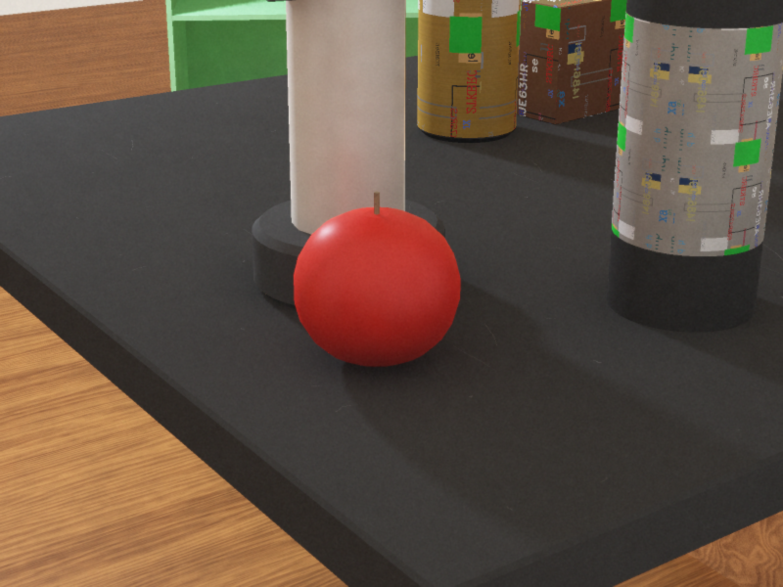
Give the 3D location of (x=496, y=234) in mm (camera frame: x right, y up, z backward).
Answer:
(62, 35, -803)

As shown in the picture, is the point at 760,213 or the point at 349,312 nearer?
the point at 349,312

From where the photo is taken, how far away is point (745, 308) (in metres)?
0.675

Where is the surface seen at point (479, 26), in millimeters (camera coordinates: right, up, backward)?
(62, 188, -953)

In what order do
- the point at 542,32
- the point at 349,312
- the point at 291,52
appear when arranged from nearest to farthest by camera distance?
the point at 349,312, the point at 291,52, the point at 542,32

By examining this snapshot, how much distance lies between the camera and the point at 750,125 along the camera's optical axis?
63.3 cm

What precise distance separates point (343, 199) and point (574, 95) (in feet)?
1.335

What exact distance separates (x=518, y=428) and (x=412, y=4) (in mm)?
1754

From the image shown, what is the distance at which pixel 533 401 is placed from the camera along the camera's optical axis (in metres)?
0.597

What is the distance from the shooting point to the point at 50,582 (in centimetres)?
167.9

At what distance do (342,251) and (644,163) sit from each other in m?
0.159

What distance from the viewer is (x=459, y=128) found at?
980mm

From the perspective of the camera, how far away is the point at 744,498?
1.794ft

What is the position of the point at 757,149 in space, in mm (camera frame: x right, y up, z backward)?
(173, 68, -641)

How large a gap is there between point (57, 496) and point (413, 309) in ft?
4.558

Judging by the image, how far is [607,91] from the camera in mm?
1065

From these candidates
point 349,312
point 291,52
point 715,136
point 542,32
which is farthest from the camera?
point 542,32

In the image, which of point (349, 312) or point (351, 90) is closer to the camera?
point (349, 312)

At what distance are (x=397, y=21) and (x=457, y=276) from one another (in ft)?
0.450

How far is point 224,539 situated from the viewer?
177.1cm

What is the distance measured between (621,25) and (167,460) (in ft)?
3.731

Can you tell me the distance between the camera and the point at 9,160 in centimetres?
94.2
